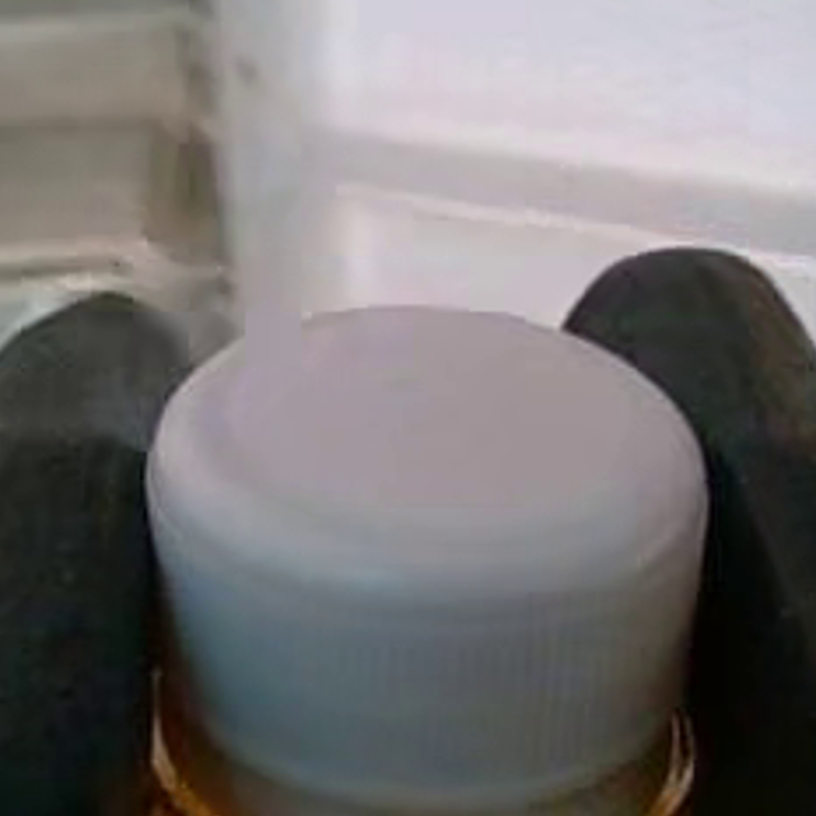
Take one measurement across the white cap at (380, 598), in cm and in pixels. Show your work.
Actual span ≈ 2.6 cm
Edges: (169, 598), (695, 598)
Span in pixels = 695 − 169 = 526 px
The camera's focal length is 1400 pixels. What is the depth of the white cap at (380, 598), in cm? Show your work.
Distance = focal length × actual span ÷ span in pixels = 1400 × 2.6 ÷ 526 = 6.9 cm
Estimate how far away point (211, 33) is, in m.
0.644
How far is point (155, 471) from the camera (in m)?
0.073
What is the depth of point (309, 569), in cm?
6.5
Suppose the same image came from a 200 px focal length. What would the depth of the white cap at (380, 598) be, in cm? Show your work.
Distance = focal length × actual span ÷ span in pixels = 200 × 2.6 ÷ 526 = 1.0 cm
